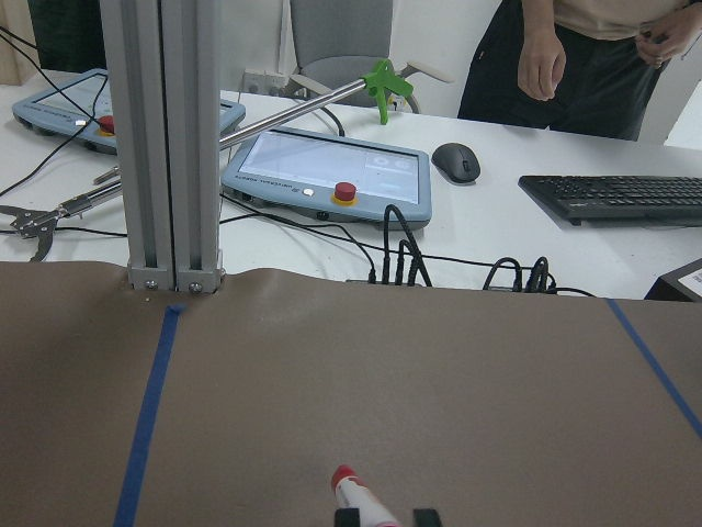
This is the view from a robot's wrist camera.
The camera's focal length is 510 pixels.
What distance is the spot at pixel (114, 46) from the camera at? 298 mm, roughly.
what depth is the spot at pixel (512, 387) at The spot at pixel (512, 387) sits about 390 mm away.
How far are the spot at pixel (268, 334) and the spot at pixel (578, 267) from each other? It's about 521 mm.
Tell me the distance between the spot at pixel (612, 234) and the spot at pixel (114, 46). I'd say 768 mm.
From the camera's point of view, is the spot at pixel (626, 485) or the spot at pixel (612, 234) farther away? The spot at pixel (612, 234) is farther.
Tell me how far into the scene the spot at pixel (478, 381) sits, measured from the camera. Roughly 388 mm.
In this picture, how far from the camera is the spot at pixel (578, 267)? About 731 mm from the camera.
